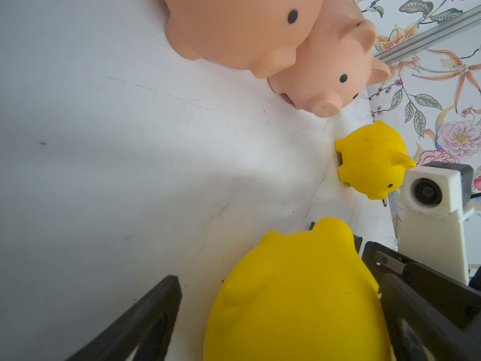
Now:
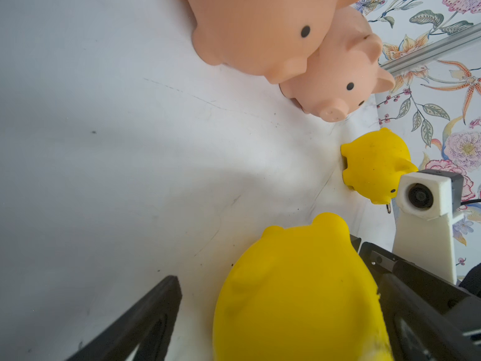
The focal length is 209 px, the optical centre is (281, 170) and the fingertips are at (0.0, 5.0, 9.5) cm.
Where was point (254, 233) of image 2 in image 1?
[248, 241]
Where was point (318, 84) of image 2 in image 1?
[309, 77]
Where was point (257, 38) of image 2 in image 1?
[238, 25]
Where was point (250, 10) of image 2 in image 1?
out of view
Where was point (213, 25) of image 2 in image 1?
[188, 15]
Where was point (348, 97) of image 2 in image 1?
[342, 89]
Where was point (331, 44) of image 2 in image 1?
[321, 32]
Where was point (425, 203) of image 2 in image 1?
[433, 199]
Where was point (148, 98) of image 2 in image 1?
[114, 100]
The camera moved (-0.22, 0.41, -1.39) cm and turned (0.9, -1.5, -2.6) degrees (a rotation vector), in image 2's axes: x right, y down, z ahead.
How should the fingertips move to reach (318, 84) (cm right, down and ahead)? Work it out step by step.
Same point in image 1: (309, 77)
Lens distortion: small
Without the rotation = (309, 77) rotated by (-0.9, 1.5, 2.6) degrees = (318, 82)
Shift in y = 82 - 84 = -2 px, too small to triangulate
Depth by eye ≈ 21.2 cm
Right of the camera ≈ 3.8 cm
Down from the camera ≈ -8.1 cm
Offset = (right, down, depth) - fingertips = (3.8, -8.1, 21.2) - (0.0, 5.0, 9.5) = (3.8, -13.1, 11.7) cm
Is that point where the fingertips would close? no
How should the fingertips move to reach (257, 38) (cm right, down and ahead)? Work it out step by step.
Same point in image 1: (238, 25)
Lens distortion: small
Without the rotation = (238, 25) rotated by (-0.9, 1.5, 2.6) degrees = (251, 29)
Shift in y = 29 - 38 = -9 px, too small to triangulate
Depth by eye ≈ 12.7 cm
Right of the camera ≈ -1.4 cm
Down from the camera ≈ -7.5 cm
Offset = (right, down, depth) - fingertips = (-1.4, -7.5, 12.7) - (0.0, 5.0, 9.5) = (-1.4, -12.5, 3.2) cm
Is that point where the fingertips would close? no
